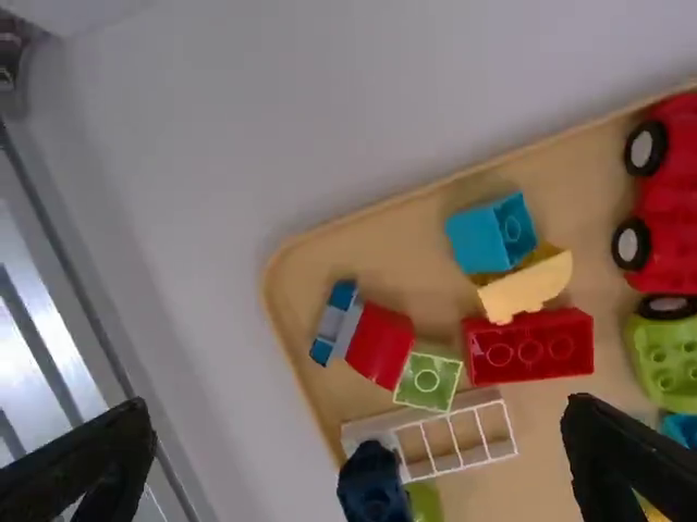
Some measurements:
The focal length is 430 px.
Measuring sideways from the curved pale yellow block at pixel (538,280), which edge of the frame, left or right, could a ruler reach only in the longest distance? left
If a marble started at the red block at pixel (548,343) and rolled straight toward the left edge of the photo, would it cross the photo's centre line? yes
